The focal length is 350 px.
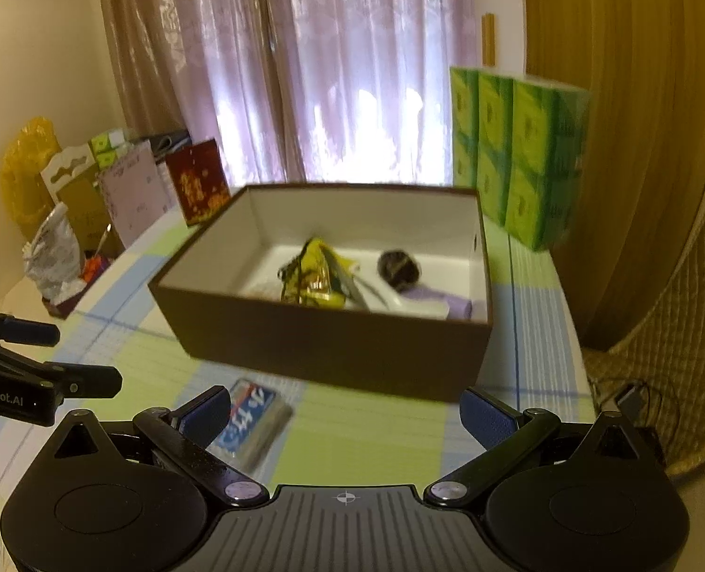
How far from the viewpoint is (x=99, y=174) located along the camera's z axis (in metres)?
0.974

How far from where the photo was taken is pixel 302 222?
0.526 m

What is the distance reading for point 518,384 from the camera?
0.334 meters

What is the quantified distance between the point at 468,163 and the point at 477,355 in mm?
440

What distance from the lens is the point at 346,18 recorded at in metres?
1.133

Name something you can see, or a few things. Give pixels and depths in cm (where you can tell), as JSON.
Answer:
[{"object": "blue pack", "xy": [248, 426], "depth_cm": 29.3}, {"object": "brown box", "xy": [328, 351], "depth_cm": 31.6}, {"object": "yellow snack packet", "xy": [316, 274]}]

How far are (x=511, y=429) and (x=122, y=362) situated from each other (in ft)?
1.576

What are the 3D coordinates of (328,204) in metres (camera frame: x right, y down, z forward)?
(-0.034, -0.118, 0.494)

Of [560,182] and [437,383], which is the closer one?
[437,383]

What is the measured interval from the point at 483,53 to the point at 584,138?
0.589 metres

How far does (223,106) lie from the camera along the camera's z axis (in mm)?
1433

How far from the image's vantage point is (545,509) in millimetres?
45

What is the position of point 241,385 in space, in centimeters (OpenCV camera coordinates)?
(-11.2, 10.0, 33.2)

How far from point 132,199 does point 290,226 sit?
1.046 meters

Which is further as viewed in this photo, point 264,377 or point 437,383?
point 264,377

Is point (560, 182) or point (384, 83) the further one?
point (384, 83)

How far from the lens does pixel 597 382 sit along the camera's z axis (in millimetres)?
597

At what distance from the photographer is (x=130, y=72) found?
1.387 m
